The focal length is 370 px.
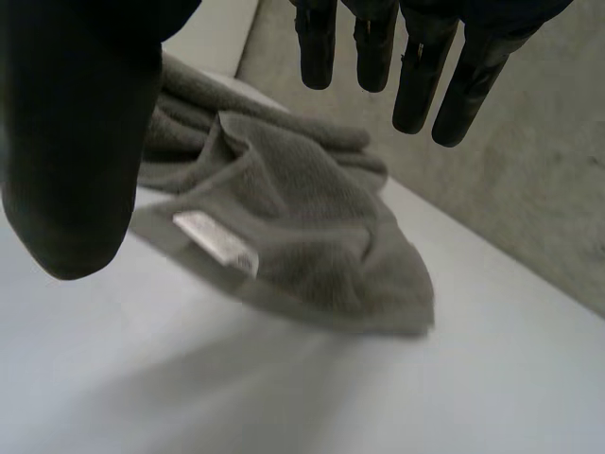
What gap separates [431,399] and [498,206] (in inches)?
15.35

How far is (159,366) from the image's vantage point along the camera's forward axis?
8.99 inches

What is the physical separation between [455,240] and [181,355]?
1.402 ft

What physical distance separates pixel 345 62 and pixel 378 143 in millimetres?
169

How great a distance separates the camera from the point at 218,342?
25.7cm

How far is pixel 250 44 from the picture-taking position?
0.855 m

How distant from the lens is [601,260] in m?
0.493

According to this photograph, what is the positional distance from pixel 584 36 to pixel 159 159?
0.558m

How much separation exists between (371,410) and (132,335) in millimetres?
167

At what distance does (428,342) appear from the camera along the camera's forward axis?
327 millimetres

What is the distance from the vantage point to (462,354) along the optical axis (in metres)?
0.331

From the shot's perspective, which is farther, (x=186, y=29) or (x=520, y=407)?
(x=186, y=29)

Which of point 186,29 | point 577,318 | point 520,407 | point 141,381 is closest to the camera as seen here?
point 141,381

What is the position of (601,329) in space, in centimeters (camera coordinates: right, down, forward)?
(38.5, 13.5, 46.9)

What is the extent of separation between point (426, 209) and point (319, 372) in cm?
41.2

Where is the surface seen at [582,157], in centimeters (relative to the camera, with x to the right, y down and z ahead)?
(38.0, -8.9, 49.4)

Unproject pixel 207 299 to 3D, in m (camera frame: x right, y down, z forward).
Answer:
(-0.071, 0.058, 0.287)

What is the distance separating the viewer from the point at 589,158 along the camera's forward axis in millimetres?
489

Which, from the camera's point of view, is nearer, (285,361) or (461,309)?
(285,361)

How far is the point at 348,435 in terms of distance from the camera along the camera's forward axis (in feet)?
0.754

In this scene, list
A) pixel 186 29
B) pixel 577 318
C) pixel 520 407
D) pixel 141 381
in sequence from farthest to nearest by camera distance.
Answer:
1. pixel 186 29
2. pixel 577 318
3. pixel 520 407
4. pixel 141 381

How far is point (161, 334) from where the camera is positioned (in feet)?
0.813

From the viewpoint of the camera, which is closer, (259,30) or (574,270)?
(574,270)
